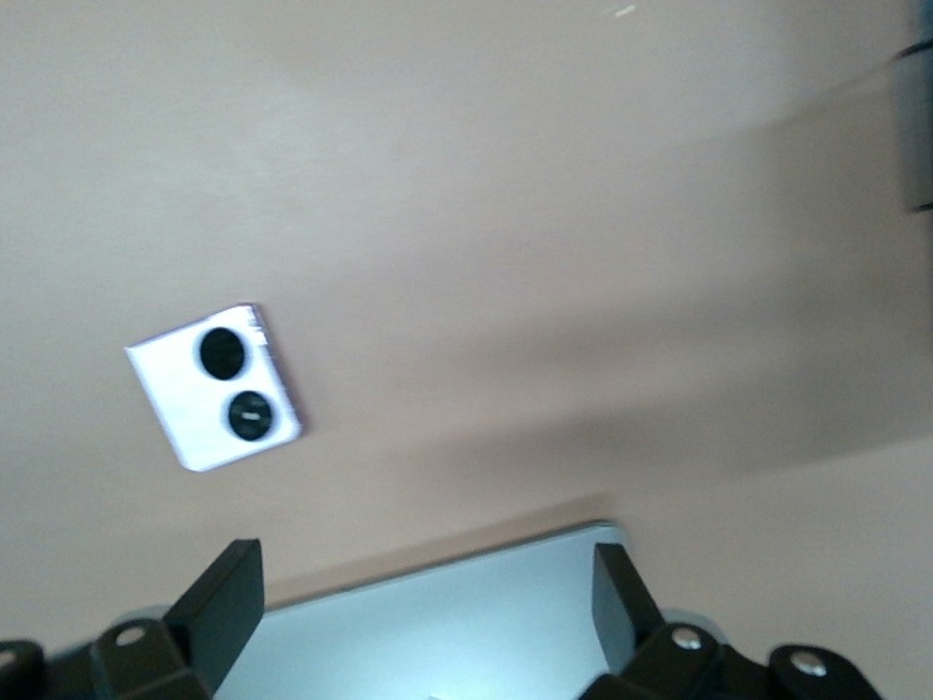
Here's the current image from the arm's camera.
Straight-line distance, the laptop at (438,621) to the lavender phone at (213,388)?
roughly 20.8 cm

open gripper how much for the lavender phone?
roughly 8.2 cm

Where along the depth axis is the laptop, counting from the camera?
roughly 37.2 cm

